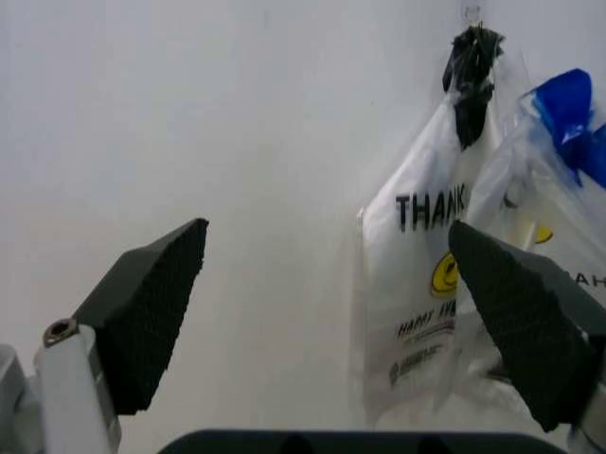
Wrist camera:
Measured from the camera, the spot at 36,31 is 44cm away.
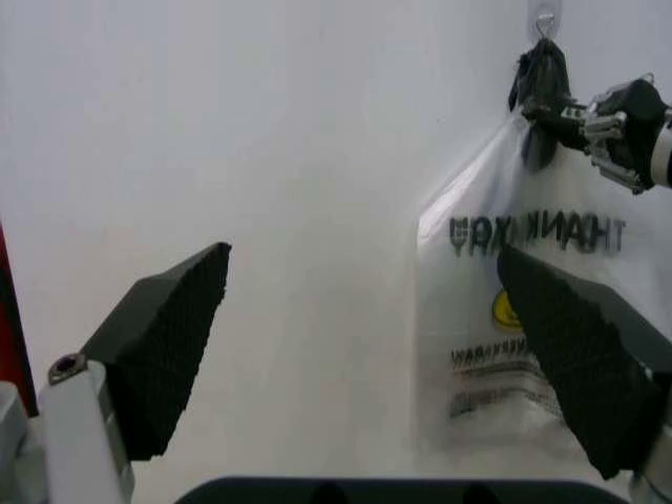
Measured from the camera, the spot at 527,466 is 55cm away.
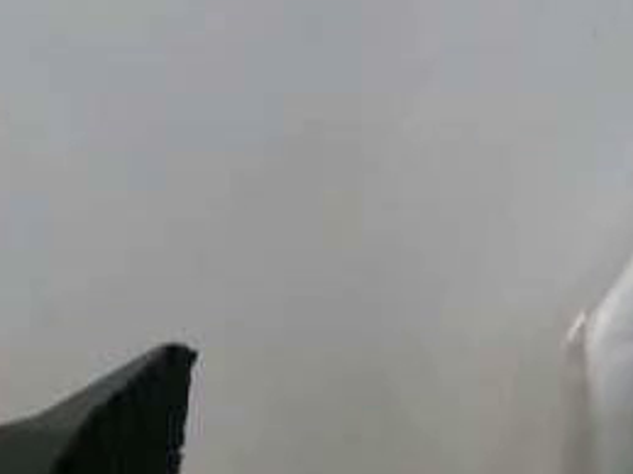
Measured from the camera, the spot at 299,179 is 48cm away.
